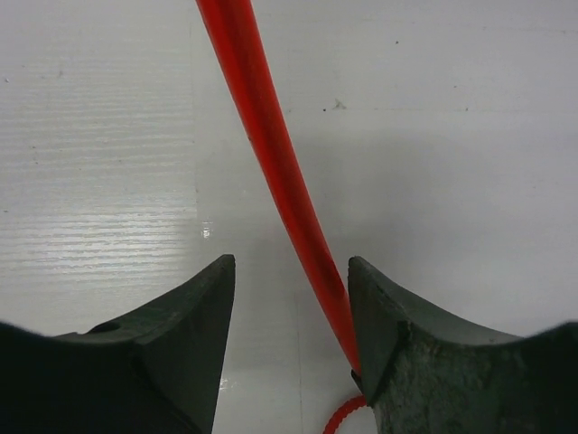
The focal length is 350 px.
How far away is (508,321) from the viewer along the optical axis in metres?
0.204

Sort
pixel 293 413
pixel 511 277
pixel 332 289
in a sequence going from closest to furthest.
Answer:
pixel 332 289
pixel 293 413
pixel 511 277

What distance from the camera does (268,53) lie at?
17.7 cm

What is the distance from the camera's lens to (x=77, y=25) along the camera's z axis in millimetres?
161

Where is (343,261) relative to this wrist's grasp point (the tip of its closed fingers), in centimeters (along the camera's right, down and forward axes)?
(2.8, 0.3, 3.6)

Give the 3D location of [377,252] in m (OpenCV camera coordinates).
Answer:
(0.045, 0.017, 0.189)

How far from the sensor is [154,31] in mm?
167

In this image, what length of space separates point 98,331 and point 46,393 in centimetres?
3.1

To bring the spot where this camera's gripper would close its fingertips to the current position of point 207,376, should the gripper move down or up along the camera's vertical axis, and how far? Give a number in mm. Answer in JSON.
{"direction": "down", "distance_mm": 28}

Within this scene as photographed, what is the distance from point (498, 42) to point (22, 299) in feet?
0.919

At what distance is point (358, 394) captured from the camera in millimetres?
188

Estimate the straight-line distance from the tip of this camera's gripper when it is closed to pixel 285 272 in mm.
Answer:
32

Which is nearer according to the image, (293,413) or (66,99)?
(66,99)

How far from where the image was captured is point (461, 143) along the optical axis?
0.196 meters

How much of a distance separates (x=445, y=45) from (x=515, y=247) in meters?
0.121

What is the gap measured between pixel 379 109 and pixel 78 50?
0.489 ft

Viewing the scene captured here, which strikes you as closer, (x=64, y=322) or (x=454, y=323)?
(x=454, y=323)

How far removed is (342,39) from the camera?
7.22 inches

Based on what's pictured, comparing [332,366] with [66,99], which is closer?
[66,99]

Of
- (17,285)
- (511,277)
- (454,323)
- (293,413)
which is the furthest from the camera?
(511,277)

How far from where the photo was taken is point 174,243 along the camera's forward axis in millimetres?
170

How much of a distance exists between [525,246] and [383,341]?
0.524ft

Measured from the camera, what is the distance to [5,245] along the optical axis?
15.8 cm

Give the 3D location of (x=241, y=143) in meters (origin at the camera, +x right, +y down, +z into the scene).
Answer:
(-0.025, -0.038, 0.175)

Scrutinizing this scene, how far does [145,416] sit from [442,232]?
17.3 centimetres

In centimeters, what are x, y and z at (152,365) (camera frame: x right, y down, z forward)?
(-2.6, 2.7, 6.5)

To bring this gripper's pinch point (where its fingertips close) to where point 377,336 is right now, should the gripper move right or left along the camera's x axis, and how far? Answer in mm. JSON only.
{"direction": "right", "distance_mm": 25}
